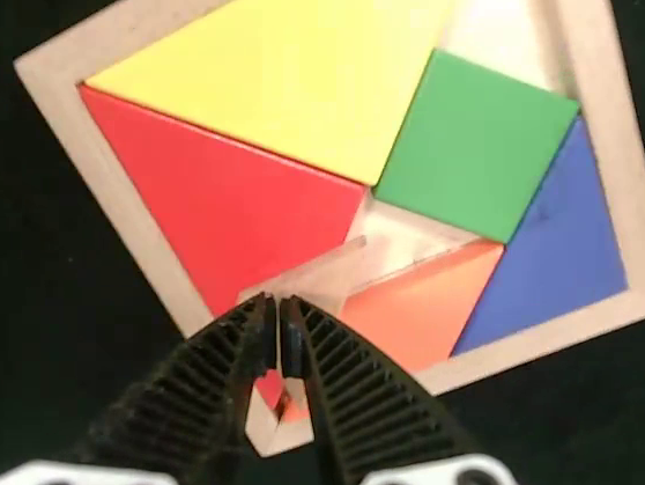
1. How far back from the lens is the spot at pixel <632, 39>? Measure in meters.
Close to 0.124 m.
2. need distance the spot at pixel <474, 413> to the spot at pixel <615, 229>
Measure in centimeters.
roughly 6.5 cm
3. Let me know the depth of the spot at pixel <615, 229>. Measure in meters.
Roughly 0.131 m.
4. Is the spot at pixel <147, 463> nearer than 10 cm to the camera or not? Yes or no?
Yes.
